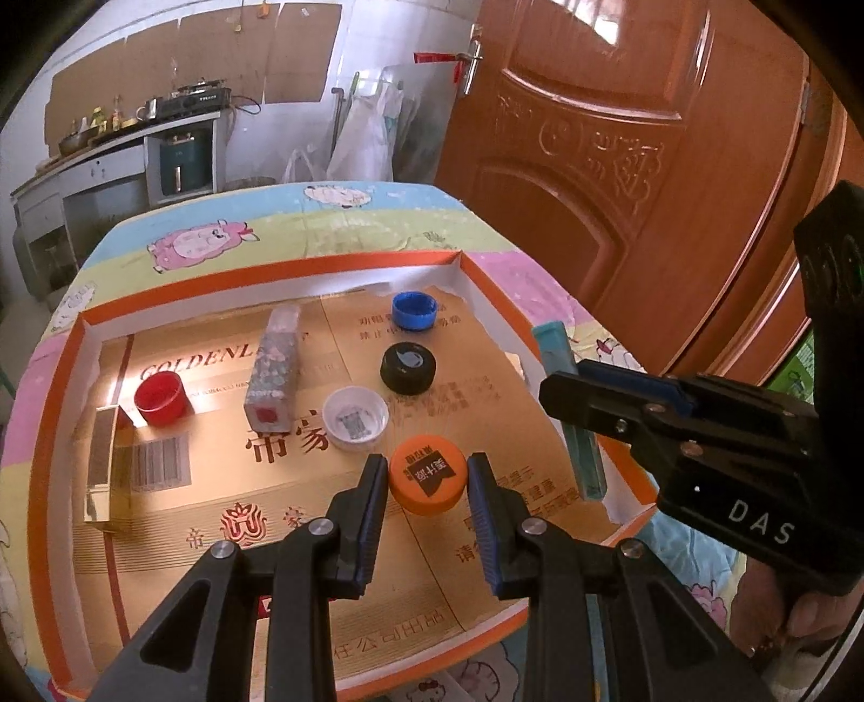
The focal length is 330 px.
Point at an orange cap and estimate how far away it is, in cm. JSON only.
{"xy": [427, 466], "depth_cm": 11.8}
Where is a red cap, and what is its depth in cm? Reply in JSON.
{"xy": [160, 398], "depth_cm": 12.9}
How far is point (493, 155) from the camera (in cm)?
67.0
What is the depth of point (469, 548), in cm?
13.2
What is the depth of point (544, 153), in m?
0.55
